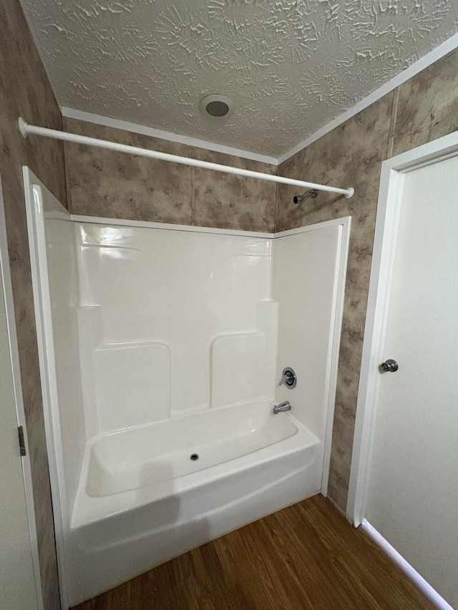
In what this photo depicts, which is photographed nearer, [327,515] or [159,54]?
[159,54]

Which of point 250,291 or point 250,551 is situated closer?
point 250,551

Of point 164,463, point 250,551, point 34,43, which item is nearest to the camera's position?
point 34,43

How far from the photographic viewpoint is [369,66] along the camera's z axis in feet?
3.51

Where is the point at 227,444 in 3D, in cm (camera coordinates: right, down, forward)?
(-1, 111, 190)

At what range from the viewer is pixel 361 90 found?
3.99 feet

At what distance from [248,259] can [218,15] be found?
1.29 metres

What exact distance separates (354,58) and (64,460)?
2.12m

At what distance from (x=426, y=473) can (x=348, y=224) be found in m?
1.29

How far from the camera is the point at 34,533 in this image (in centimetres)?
76

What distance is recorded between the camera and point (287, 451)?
145 cm

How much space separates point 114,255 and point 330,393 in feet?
5.39

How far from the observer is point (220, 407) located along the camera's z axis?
76.6 inches

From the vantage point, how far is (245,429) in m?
2.00

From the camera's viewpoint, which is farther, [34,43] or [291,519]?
[291,519]

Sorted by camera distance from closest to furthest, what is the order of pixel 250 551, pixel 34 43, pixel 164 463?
pixel 34 43, pixel 250 551, pixel 164 463

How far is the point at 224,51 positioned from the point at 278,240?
117 centimetres

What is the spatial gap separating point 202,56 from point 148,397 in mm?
1924

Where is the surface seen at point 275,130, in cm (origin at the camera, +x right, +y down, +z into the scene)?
(30, -113, 155)

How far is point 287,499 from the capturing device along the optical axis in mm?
1510

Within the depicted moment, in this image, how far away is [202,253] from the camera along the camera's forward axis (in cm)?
178

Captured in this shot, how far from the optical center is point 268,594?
1.11 meters

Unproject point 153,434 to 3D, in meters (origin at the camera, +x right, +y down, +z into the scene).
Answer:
(-0.55, 0.94, 1.74)
